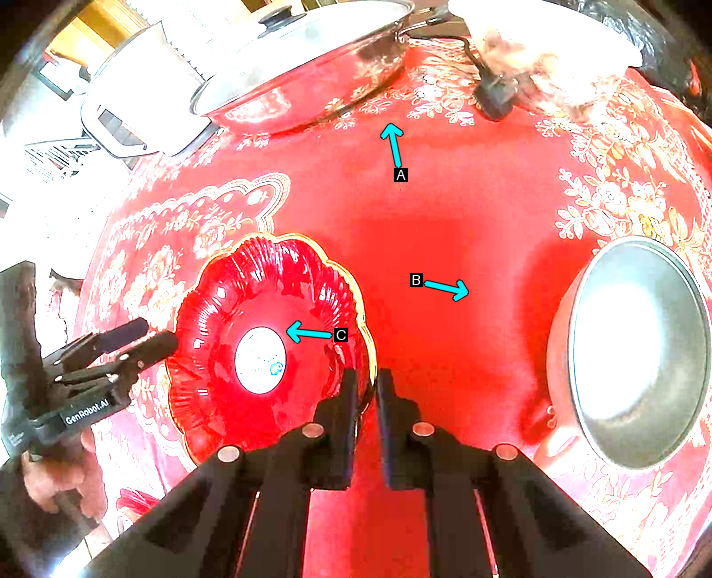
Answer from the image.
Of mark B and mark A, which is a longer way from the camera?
Probably mark A.

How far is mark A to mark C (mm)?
Straight line: 183 mm.

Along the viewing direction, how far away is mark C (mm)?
Estimated at 169 mm.

